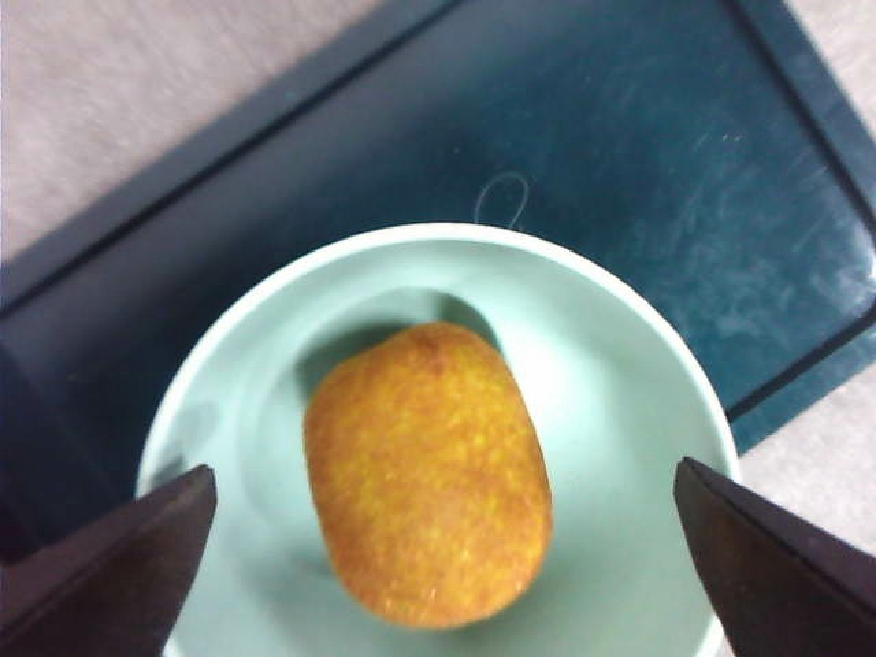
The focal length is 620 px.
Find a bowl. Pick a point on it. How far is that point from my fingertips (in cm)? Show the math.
Where the fingertips would meet: at (453, 478), depth ≈ 12.3 cm
Bowl: at (622, 403), depth ≈ 16.7 cm
Forward = object depth − fingertip depth = 16.7 − 12.3 = 4.4 cm
Right of the fingertips ≈ 4.6 cm
Down from the fingertips ≈ -1.0 cm
Distance = √(forward² + right² + down²) = √(4.4² + 4.6² + (-1.0)²) = 6.4 cm
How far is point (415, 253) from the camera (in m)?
0.143
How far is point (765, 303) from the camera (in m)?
0.184
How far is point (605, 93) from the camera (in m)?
0.182
